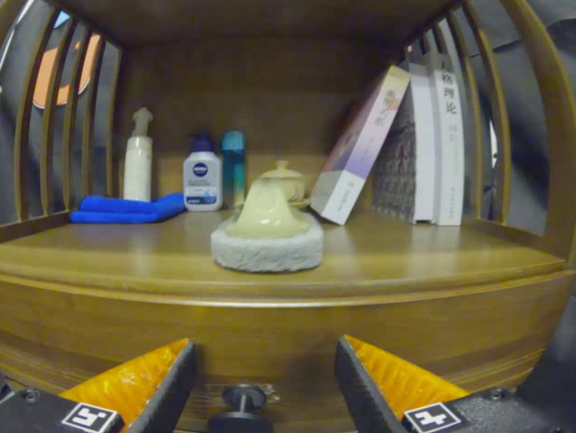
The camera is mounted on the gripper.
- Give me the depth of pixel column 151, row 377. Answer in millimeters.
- 95 mm
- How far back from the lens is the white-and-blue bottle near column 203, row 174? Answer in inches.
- 17.4 in
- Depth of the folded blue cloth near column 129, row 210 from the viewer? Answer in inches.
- 13.5 in
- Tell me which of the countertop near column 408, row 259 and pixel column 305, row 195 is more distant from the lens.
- pixel column 305, row 195
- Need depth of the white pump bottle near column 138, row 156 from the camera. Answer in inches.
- 16.8 in
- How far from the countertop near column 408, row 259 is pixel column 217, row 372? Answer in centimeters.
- 14.9 cm
